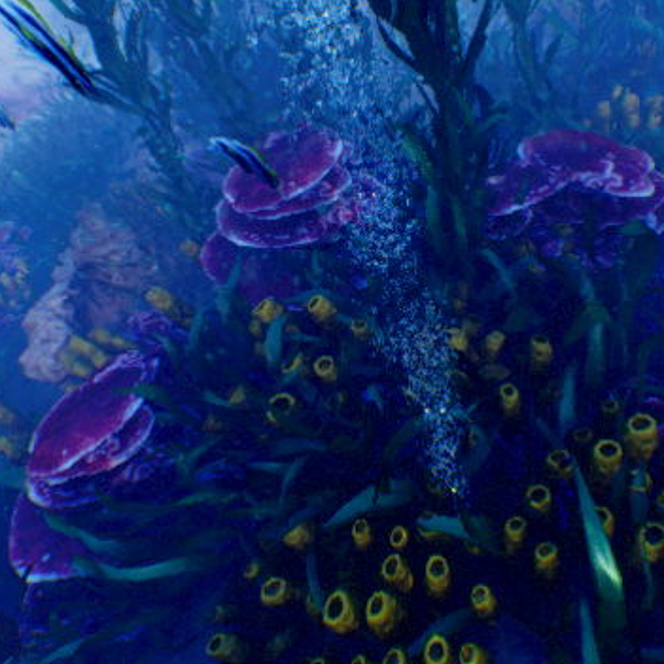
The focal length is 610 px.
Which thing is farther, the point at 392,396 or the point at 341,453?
the point at 341,453

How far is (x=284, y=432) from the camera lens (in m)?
4.03

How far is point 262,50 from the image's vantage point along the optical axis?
860 cm

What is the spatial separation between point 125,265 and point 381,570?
4.59 metres

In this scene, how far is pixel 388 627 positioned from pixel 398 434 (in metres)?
0.90

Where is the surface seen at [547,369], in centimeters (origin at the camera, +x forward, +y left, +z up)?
(372, -134, -21)

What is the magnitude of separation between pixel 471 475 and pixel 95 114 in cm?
986

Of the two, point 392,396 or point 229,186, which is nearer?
point 392,396

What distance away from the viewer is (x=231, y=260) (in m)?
5.19

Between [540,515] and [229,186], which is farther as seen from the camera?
[229,186]

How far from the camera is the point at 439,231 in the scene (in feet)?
12.3

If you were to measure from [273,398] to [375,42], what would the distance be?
9.20 meters

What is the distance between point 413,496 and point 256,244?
7.76 ft

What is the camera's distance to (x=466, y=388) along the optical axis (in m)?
3.77

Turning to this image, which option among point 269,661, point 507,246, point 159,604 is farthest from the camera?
point 159,604

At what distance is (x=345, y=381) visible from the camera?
4106 mm

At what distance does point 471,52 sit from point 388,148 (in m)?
2.20

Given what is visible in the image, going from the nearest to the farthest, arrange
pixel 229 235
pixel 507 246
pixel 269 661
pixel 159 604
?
pixel 269 661
pixel 507 246
pixel 159 604
pixel 229 235

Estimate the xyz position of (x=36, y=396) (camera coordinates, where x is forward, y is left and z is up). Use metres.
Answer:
(6.84, 3.13, -0.63)

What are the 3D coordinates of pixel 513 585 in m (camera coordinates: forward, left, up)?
(3.36, -0.98, -1.31)

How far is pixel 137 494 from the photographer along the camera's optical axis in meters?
4.60

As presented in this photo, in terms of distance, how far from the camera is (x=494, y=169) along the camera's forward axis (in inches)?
182

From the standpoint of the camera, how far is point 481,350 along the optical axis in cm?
391
